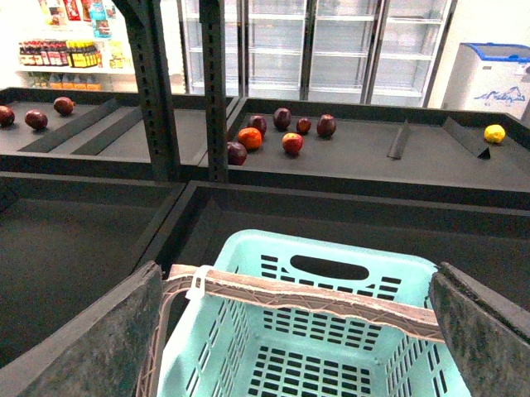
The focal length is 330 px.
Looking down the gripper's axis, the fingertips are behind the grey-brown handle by 9.4 centimetres.
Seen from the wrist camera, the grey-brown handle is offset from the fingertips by 4.0 centimetres to the right.
